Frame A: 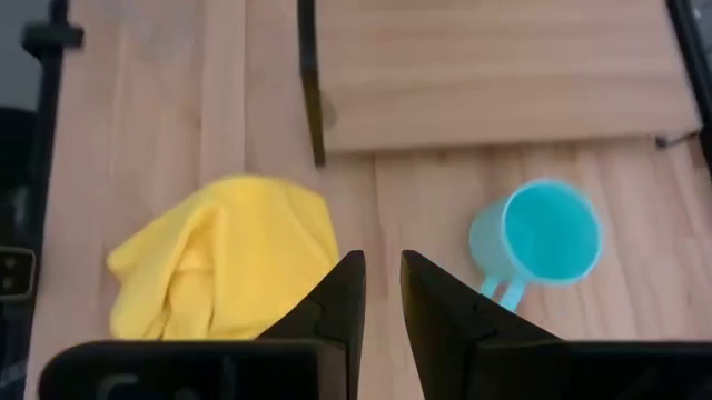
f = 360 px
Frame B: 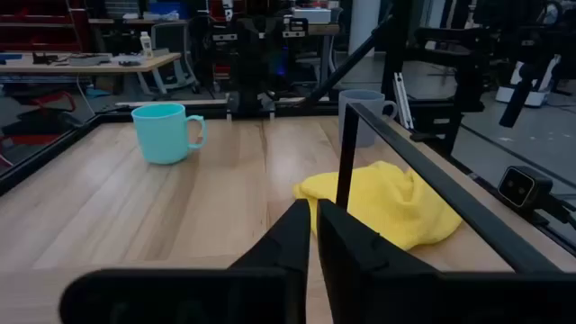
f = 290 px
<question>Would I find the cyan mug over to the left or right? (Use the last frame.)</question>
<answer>Left</answer>
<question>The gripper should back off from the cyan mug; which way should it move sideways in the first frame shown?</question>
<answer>Left</answer>
